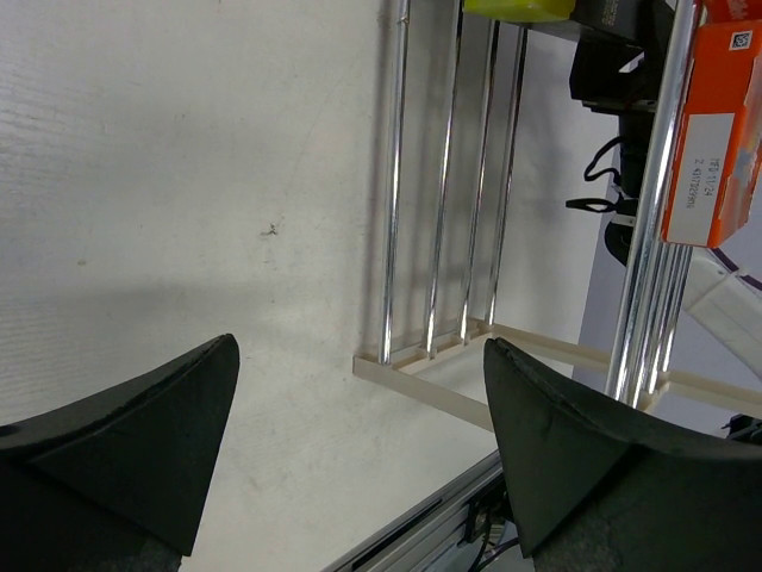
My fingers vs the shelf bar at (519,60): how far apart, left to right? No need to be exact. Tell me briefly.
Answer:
Around 133 mm to the right.
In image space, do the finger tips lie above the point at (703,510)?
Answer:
Yes.
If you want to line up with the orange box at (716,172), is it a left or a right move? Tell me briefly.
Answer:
Right, judging by the image.
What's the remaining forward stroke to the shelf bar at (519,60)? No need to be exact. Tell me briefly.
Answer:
Approx. 367 mm.
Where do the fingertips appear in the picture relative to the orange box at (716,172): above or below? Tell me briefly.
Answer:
In the picture, the fingertips are below the orange box at (716,172).
